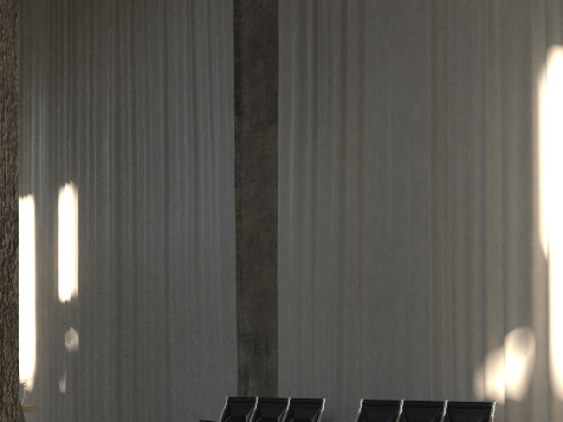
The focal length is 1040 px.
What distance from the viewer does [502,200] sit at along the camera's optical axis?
1143cm

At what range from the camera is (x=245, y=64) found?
15066mm

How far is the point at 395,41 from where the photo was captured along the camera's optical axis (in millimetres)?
12711

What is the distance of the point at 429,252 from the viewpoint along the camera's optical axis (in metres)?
11.9

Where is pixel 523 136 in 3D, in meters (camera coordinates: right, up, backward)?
(2.54, 0.76, -11.25)

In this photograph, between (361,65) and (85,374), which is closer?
(361,65)

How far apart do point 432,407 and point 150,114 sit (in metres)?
7.54

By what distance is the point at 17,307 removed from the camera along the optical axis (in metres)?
1.39

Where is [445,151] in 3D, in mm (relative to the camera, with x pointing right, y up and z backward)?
(1836, 645, -11976)

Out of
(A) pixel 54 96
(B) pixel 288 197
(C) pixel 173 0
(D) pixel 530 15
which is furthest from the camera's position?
(A) pixel 54 96

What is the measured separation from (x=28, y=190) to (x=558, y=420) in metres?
11.7

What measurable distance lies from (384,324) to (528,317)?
2.02 metres

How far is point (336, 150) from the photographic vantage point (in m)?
13.2

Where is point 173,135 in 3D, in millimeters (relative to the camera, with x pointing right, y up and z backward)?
(-1636, 1124, -15955)

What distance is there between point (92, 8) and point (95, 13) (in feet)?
0.67

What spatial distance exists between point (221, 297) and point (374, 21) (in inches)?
169

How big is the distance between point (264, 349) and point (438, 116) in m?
4.08

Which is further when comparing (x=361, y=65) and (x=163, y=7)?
(x=163, y=7)

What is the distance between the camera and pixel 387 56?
12.8 metres

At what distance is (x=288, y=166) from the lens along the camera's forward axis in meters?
13.9

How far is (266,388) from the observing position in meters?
14.1

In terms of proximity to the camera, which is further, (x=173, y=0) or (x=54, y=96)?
(x=54, y=96)

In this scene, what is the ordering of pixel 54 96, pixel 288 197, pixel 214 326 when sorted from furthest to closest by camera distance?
1. pixel 54 96
2. pixel 214 326
3. pixel 288 197
